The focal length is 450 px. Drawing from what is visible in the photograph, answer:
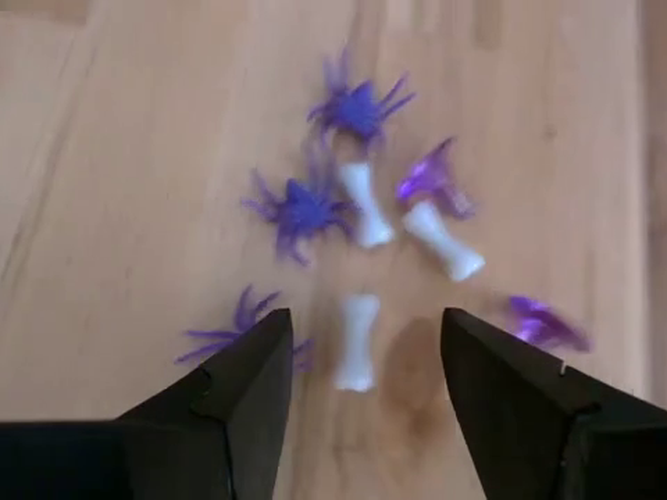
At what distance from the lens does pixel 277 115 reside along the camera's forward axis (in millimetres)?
136

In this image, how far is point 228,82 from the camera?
0.453 feet

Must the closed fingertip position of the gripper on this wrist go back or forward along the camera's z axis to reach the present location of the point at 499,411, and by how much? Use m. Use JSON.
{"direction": "back", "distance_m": 0.033}

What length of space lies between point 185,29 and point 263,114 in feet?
0.129

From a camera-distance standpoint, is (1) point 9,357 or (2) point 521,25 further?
(2) point 521,25

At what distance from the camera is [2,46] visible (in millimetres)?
136

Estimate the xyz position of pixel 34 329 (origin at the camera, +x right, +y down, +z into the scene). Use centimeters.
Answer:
(-7.8, 2.1, 11.6)

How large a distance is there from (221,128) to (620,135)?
12.5 cm

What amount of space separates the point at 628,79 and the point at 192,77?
14.2cm

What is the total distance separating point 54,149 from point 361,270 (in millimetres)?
95

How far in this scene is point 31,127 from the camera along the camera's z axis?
0.427 feet

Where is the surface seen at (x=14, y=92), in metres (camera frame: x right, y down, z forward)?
(-0.095, -0.047, 0.133)

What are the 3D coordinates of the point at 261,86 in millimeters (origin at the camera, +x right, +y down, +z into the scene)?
(-22, -50, 138)

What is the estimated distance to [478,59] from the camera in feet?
0.480

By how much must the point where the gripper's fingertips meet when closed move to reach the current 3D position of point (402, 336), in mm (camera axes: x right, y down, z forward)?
(9, 5, 14)

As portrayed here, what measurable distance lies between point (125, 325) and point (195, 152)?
5.3cm

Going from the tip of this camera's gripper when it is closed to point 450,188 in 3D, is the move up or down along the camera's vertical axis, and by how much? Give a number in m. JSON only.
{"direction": "up", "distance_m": 0.037}

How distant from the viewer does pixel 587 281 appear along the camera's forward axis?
0.130 m

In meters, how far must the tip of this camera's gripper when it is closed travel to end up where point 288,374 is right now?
0.026

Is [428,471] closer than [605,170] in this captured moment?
Yes

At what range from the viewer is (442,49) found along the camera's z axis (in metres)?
0.146

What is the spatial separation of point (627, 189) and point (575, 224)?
0.071ft

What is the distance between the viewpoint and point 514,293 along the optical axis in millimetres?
128

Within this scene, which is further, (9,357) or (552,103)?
(552,103)

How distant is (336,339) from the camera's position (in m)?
0.121
